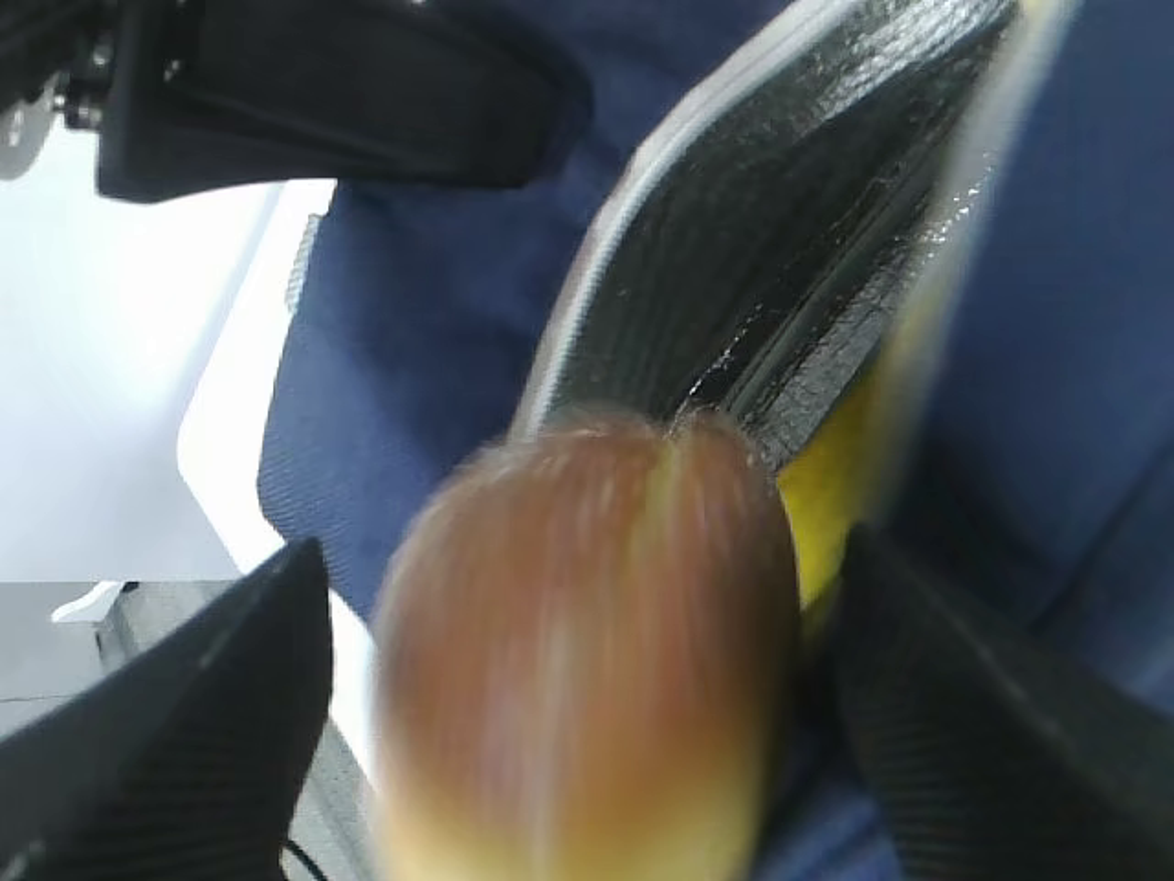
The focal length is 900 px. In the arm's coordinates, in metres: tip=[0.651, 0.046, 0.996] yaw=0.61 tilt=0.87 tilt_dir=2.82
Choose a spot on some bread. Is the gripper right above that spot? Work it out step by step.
Bread: at (587, 643)
Going straight down, the gripper lands at: (582, 596)
Gap right in the image ≈ 0.012 m
Gap up in the image ≈ -0.006 m
Image right, in the arm's axes = (cos(yaw), sin(yaw)) = (cos(0.61), sin(0.61)) = (0.820, 0.573)
Image up, in the arm's axes = (-sin(yaw), cos(yaw)) = (-0.573, 0.820)
Move = gap right × image right + gap up × image up = 0.012 × (0.820, 0.573) + (-0.006) × (-0.573, 0.820) = (0.013, 0.002) m
New position = tip + move = (0.651, 0.046) + (0.013, 0.002) = (0.664, 0.048) m
Length of the move = √(0.013² + 0.002²) = 0.013 m
Lined up (within 0.02 m)? 0.013 < 0.02, so yes
